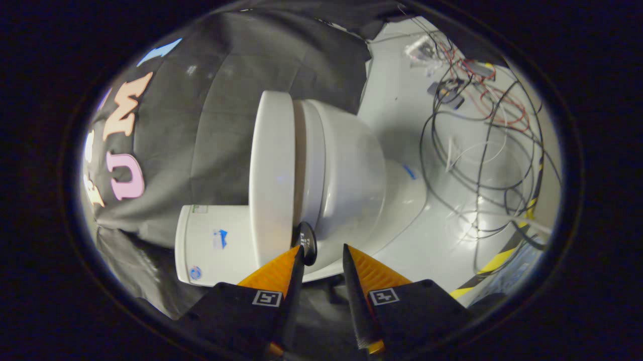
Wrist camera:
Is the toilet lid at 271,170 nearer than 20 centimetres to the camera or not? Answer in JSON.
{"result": true}
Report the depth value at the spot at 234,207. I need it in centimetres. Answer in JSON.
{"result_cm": 53.9}
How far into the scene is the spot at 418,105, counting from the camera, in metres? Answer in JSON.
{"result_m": 0.424}
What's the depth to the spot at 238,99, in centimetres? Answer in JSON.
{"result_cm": 52.2}
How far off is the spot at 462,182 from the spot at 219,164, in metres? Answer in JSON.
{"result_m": 0.866}
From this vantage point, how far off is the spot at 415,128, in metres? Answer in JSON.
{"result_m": 0.441}
